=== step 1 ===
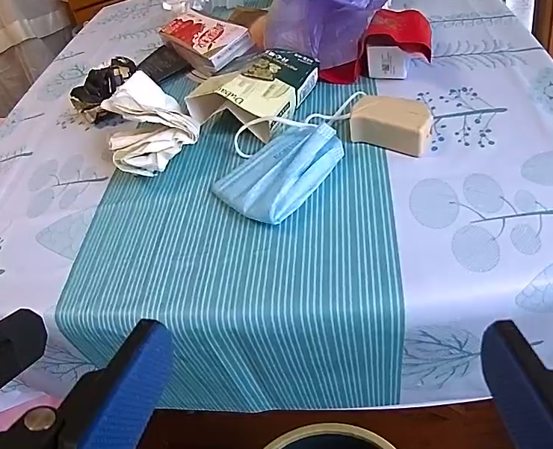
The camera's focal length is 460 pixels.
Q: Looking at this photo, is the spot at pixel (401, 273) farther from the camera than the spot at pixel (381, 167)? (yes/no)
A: No.
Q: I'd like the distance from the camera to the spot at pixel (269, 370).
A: About 28.9 cm.
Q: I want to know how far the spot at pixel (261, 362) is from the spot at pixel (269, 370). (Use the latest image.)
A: About 1.2 cm.
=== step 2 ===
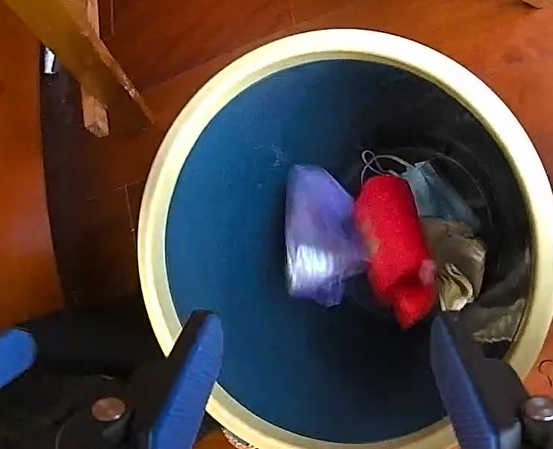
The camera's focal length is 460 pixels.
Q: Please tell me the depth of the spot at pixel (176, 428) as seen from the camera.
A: About 8.5 cm.
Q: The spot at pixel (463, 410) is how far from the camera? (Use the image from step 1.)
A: About 79.7 cm.
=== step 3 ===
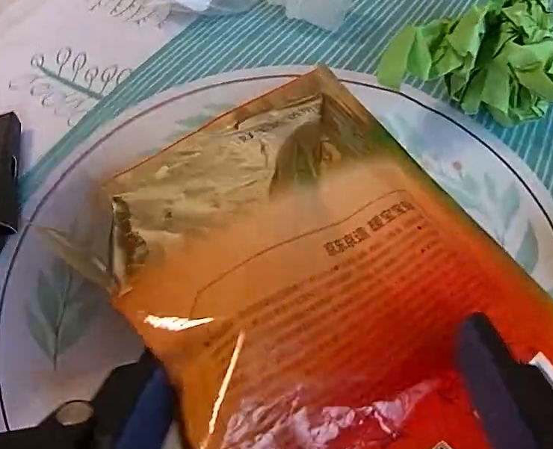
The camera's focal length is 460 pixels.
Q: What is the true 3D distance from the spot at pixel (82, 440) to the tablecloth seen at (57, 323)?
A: About 7.4 cm.
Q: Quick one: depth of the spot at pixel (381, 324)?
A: About 10.5 cm.
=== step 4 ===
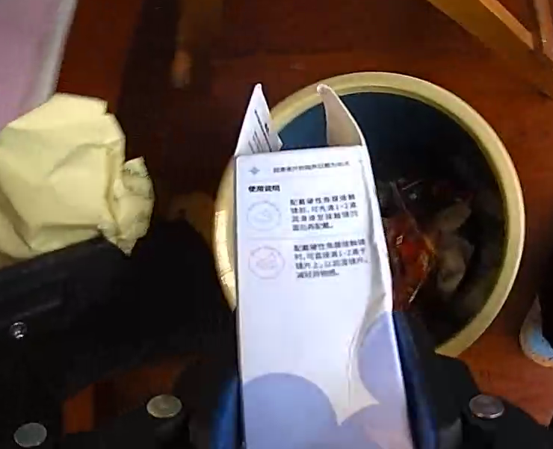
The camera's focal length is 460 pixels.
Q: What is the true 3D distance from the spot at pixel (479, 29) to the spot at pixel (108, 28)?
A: About 46.8 cm.
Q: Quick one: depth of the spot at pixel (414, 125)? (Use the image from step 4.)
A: About 37.2 cm.
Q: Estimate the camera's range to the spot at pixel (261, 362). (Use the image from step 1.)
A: About 28.2 cm.
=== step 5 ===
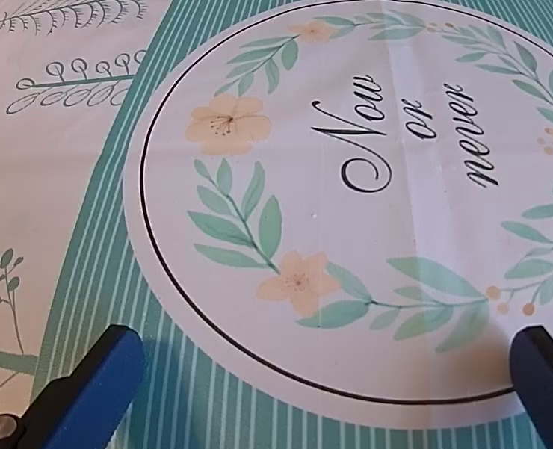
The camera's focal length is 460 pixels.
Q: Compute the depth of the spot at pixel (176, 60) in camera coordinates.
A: About 18.4 cm.
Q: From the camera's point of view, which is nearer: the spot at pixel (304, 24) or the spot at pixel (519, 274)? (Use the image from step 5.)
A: The spot at pixel (519, 274).
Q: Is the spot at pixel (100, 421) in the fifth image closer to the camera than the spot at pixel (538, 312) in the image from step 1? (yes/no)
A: Yes.
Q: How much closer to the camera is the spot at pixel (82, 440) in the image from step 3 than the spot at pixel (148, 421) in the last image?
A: 3.5 cm.
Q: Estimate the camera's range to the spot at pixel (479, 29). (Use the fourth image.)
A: About 36.4 cm.
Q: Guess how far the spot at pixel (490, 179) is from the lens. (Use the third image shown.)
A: About 14.8 cm.
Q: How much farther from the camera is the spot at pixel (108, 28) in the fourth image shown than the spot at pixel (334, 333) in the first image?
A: 29.1 cm.
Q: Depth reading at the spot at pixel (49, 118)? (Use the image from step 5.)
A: About 17.3 cm.
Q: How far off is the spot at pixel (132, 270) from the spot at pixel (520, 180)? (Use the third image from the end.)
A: About 13.2 cm.
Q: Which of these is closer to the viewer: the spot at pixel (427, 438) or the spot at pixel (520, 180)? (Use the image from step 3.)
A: The spot at pixel (427, 438).
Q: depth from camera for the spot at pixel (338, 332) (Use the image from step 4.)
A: About 8.7 cm.
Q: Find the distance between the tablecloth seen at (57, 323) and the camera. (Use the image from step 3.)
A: About 13.4 cm.
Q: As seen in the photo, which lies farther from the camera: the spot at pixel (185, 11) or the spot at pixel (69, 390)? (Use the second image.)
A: The spot at pixel (185, 11).
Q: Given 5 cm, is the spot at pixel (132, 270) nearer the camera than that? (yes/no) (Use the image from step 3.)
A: No.
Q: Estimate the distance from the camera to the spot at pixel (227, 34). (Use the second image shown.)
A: About 56.7 cm.
